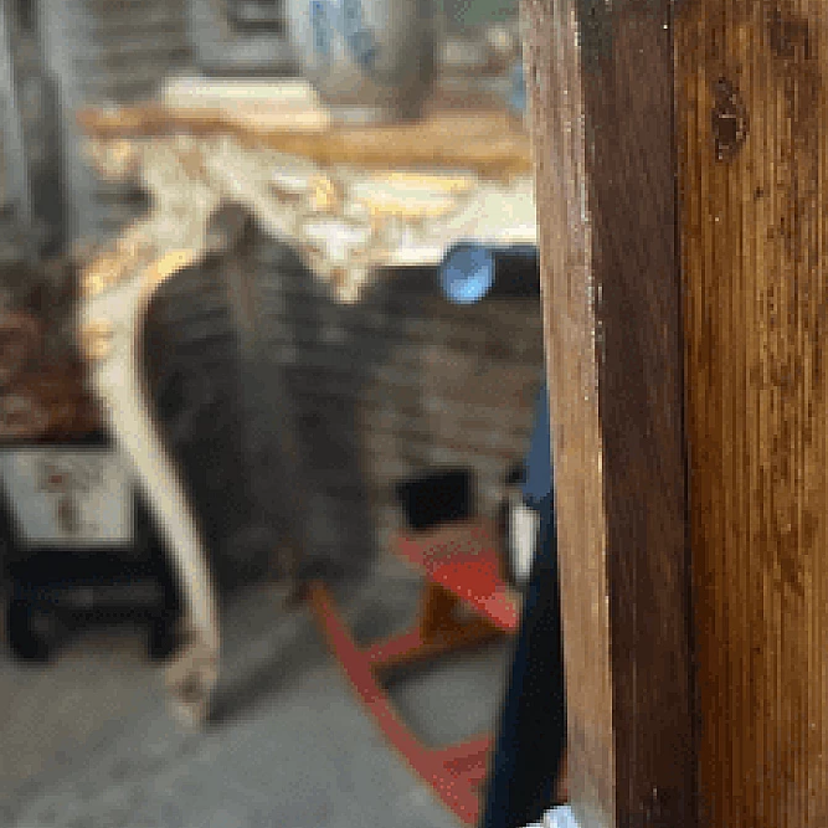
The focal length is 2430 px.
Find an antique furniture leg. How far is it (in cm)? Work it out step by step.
Pixel: (129, 397)
Opposite edges: (129, 150), (188, 719)
Size in the image = √((188 - 129)² + (719 - 150)²) = 572 px
Actual size ≈ 78.4 cm
Distance = focal length · actual size / size in the image = 2430 · 78.4 / 572 = 333.1 cm
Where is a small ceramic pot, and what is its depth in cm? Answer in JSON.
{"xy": [363, 13], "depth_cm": 297.2}
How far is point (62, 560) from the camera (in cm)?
366.3
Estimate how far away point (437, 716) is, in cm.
349.6
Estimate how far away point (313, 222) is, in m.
2.995
